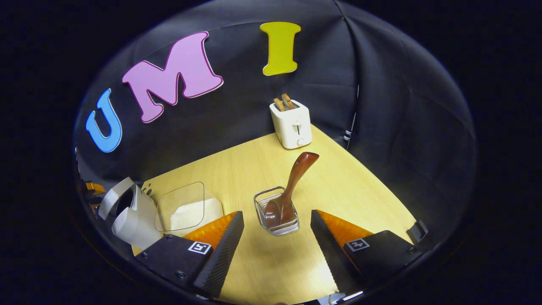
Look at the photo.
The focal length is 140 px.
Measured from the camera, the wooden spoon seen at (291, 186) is 23.1cm away.
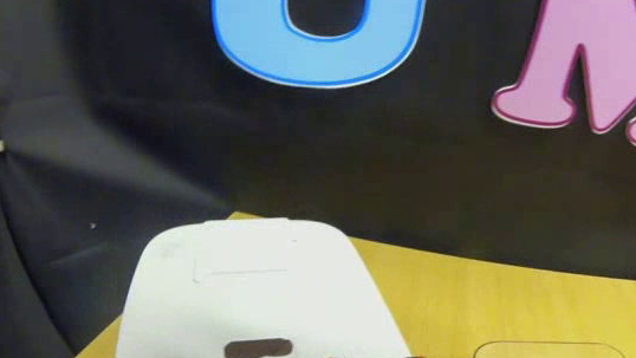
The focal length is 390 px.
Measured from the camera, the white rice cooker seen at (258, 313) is 28.0cm away.
